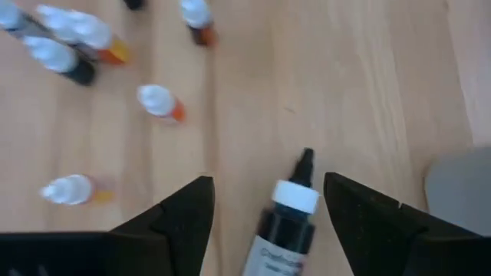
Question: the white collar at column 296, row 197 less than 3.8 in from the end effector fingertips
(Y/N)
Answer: Y.

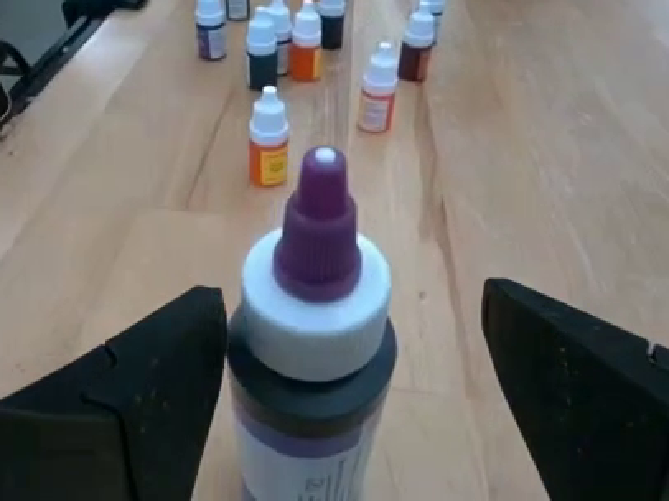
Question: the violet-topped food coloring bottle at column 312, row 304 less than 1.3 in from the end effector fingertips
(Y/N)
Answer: Y.

